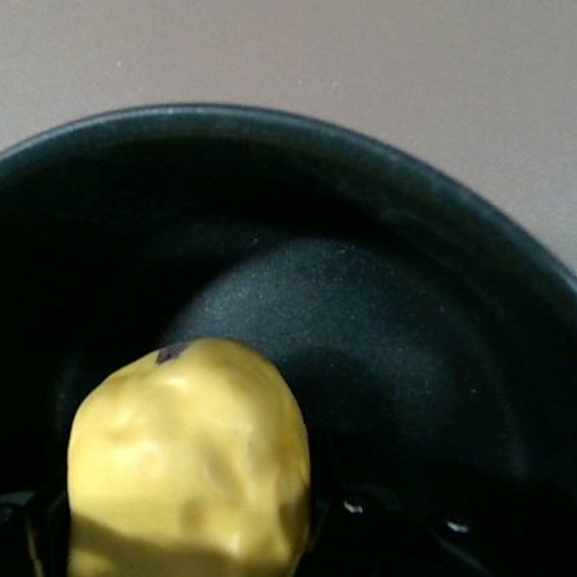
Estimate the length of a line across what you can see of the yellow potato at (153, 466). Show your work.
Real span ≈ 5.7 cm
Endpoints: (68, 466), (309, 466)
Span in pixels = 309 - 68 = 241 px
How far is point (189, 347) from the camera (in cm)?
13.7
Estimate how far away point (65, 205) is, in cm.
12.6
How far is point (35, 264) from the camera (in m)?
0.14
